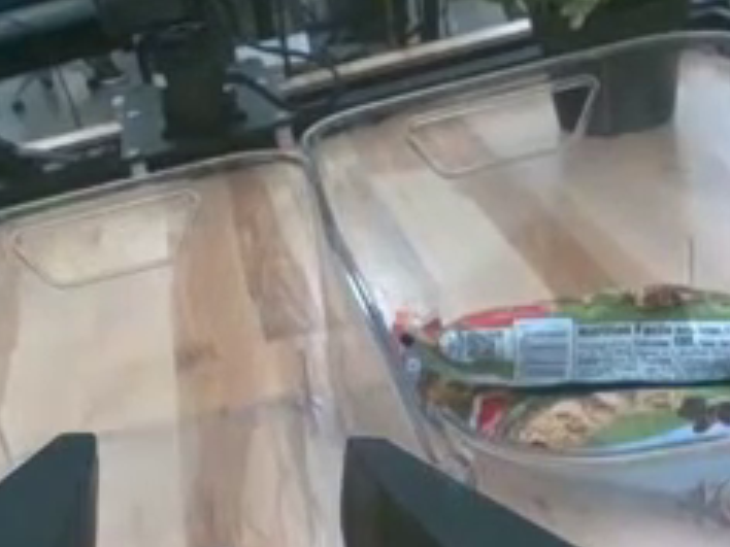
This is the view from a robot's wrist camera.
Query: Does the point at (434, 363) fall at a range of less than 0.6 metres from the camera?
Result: Yep.
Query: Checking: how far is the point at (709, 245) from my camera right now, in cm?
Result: About 50.7 centimetres from the camera.
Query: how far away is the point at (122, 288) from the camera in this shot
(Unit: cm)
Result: Depth: 55.9 centimetres.
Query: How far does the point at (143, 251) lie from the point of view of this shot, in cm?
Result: The camera is 60.6 centimetres from the point at (143, 251).
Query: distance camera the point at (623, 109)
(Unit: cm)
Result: Roughly 64.7 centimetres.
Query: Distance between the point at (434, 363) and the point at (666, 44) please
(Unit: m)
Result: Around 0.327 metres.
